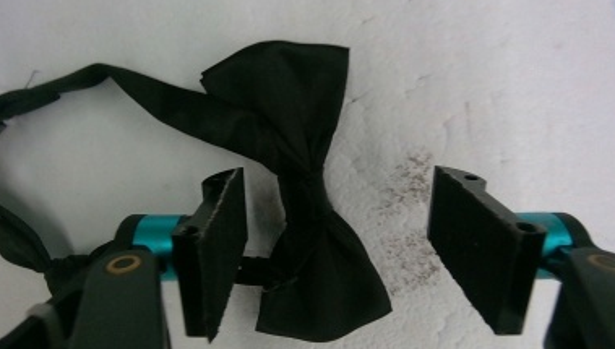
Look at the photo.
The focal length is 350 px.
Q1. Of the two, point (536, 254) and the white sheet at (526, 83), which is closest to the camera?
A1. point (536, 254)

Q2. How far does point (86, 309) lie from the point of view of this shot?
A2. about 52mm

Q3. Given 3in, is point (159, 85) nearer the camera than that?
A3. no

